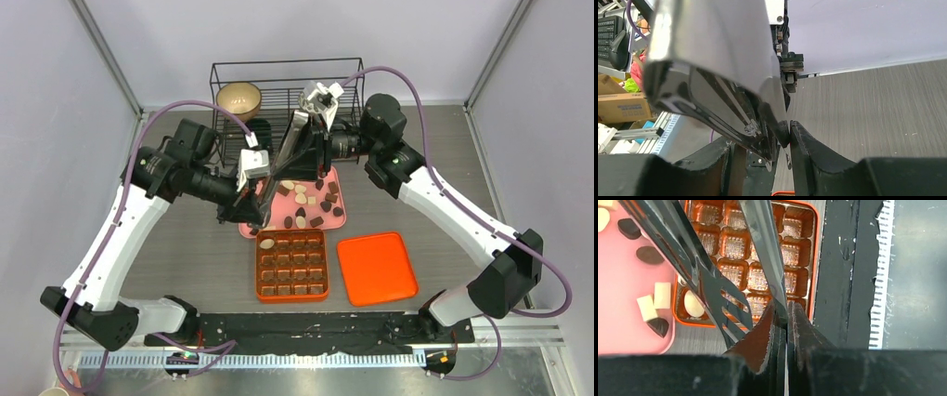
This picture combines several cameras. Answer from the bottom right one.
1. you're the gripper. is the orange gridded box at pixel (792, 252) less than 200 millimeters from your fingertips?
no
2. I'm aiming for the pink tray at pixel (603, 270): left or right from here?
left
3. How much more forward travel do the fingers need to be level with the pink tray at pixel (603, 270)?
165 millimeters
